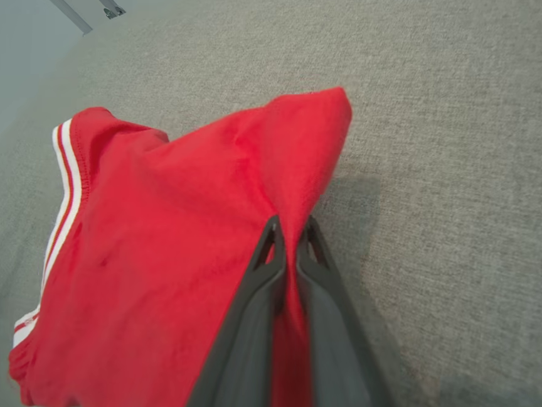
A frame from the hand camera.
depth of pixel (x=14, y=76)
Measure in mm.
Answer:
~770 millimeters.
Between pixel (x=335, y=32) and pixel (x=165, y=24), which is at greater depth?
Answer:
Pixel (x=165, y=24).
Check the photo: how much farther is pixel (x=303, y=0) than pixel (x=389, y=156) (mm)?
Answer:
~108 millimeters.
